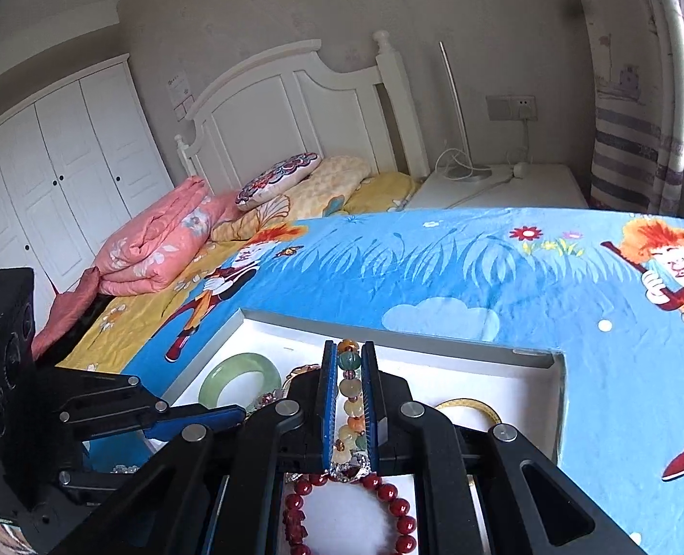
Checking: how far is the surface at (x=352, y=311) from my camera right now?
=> 0.289 meters
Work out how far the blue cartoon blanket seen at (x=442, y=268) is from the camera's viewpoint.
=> 0.298 meters
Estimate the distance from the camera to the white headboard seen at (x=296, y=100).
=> 1.094 meters
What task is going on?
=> Picking up or placing a beaded bracelet
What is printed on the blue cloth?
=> It has cartoon figures with orange hair, along with grass, flowers and a cloud shape.
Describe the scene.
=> A black gripper holds a multicoloured beaded bracelet over a shallow box of jewellery in a bedroom. The box rests on a blue cloth printed with cartoon figures. Behind it are a bed with pillows and a pink quilt, a white headboard and a white wardrobe.
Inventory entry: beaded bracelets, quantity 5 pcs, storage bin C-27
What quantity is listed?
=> The listed quantity is 5 pcs.
